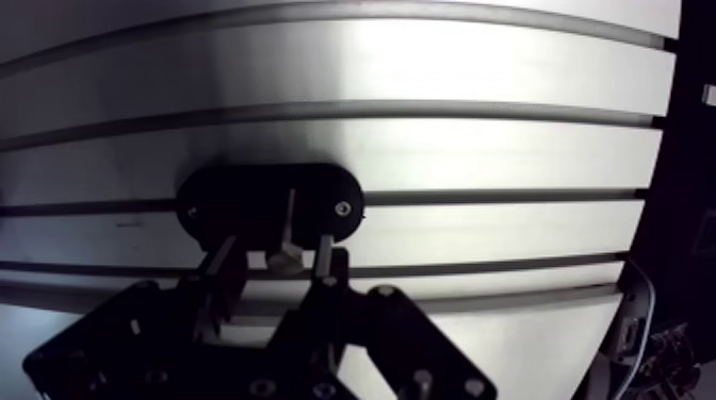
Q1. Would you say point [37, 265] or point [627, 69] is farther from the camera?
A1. Point [37, 265]

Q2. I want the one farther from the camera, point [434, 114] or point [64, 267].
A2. Point [64, 267]

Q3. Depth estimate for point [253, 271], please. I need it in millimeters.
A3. ~248 millimetres

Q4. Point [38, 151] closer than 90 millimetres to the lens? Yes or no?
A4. No

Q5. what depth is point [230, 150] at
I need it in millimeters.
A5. ~207 millimetres

